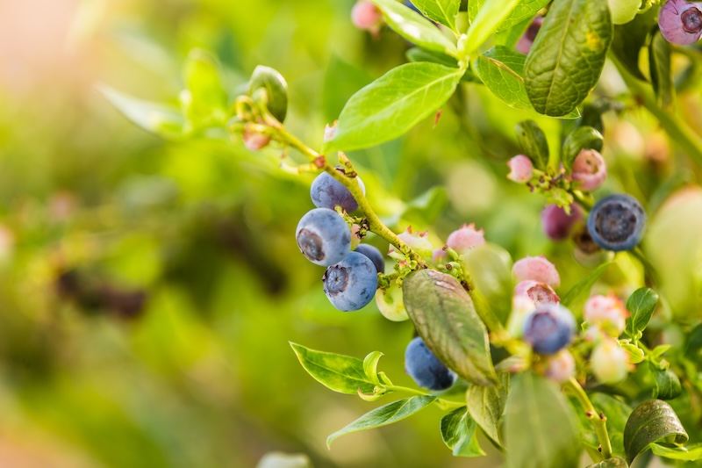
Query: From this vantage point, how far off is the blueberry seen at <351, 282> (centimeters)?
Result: 27.1 cm
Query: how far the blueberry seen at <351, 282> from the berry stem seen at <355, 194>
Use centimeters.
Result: 2.3 cm
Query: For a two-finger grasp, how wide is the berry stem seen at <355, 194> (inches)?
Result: 0.1 in
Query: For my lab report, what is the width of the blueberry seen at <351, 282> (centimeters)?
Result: 1.4 cm
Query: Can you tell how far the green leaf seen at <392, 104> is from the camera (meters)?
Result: 0.267 m
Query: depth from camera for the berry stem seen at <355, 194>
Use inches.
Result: 10.5 in
